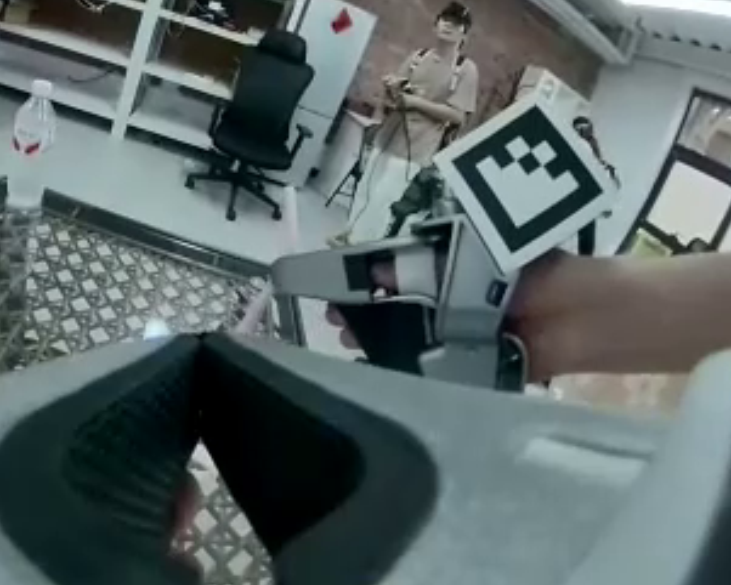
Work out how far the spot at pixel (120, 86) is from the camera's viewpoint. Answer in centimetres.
220.8 cm
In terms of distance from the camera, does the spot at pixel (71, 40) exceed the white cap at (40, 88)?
Yep
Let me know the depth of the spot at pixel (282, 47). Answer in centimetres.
194.4 cm
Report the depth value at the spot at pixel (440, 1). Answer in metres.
2.940 m
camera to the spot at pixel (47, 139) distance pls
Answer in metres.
0.389 m
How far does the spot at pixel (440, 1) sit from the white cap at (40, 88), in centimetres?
374.6 cm
